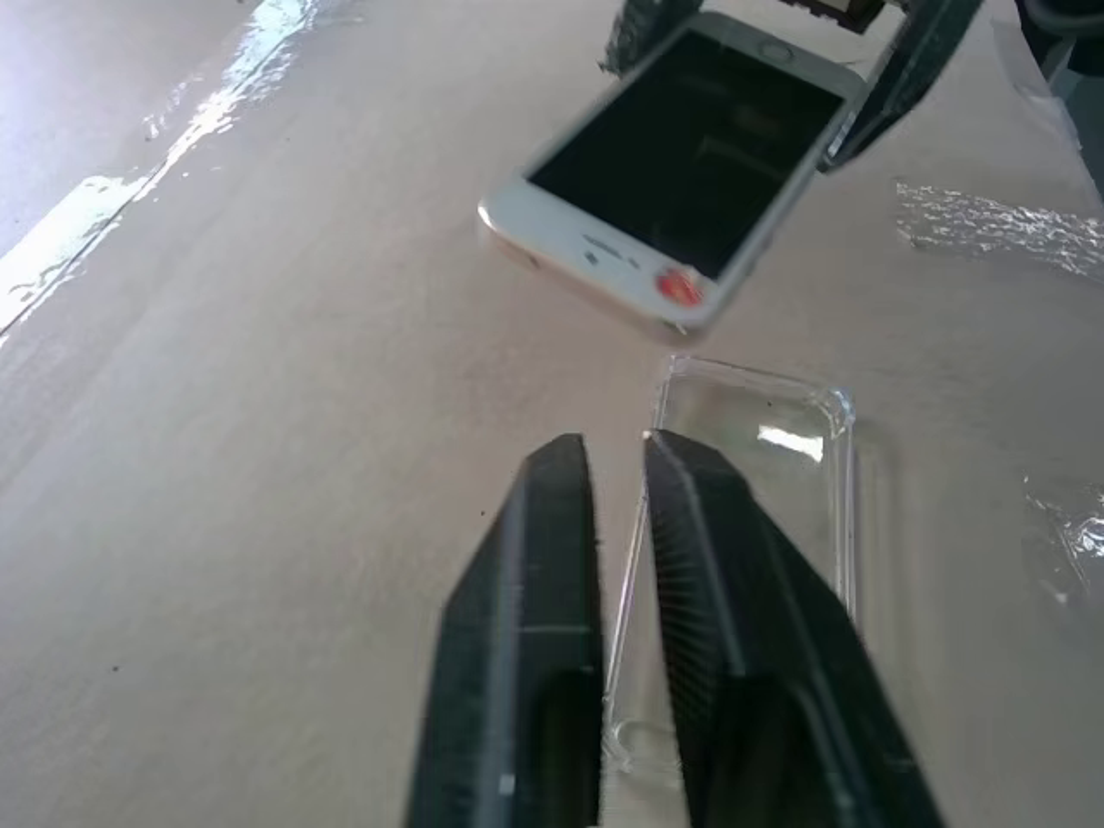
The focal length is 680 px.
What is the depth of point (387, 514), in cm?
18.9
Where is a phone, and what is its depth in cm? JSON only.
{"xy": [661, 197], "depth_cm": 15.9}
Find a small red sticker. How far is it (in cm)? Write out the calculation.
Pixel: (677, 285)
Opposite edges: (663, 271), (696, 304)
Apparent size = sqrt((696 - 663)**2 + (304 - 271)**2) = 47 px
Actual size ~ 1.0 cm
Depth = focal length * actual size / apparent size = 680 * 1.0 / 47 = 14.5 cm
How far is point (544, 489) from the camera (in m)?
0.076
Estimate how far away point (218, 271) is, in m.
0.242
